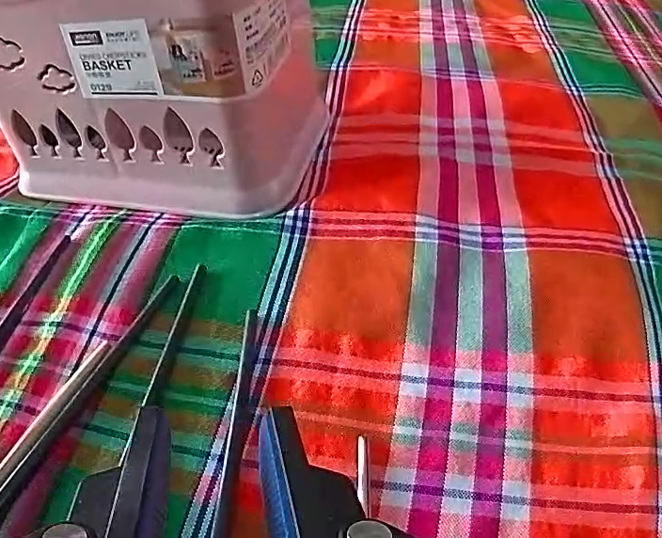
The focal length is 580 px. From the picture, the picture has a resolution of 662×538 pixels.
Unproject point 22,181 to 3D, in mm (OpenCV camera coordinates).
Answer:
(-155, -46, 261)

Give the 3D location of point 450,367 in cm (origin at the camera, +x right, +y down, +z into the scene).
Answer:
(3.8, 3.0, 17.8)

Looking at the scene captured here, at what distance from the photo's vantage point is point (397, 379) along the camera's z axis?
17.7cm

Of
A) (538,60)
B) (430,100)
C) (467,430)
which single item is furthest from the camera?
(538,60)

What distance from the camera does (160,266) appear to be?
21.7 centimetres

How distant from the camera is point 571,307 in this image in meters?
0.190

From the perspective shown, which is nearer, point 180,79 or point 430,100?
point 180,79

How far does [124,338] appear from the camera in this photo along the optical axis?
0.622ft

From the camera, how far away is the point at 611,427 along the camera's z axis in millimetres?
159

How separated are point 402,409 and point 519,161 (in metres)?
0.137

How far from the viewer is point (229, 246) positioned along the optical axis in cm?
22.2

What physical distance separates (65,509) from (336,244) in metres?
0.134

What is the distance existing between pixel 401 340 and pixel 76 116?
0.524ft

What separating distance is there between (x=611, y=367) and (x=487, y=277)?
55 millimetres

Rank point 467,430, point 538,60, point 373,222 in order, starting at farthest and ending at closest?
point 538,60 > point 373,222 > point 467,430

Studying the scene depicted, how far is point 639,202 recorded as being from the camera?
227mm

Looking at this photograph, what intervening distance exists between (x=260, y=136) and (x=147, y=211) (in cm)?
6.5

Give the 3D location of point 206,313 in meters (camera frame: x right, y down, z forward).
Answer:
(-0.044, 0.016, 0.200)

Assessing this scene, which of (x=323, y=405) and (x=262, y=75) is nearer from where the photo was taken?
(x=323, y=405)

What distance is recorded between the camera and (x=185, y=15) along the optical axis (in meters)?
0.177

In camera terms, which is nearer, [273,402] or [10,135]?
[273,402]

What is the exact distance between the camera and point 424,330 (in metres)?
0.189

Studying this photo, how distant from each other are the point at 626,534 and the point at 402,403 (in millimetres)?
80
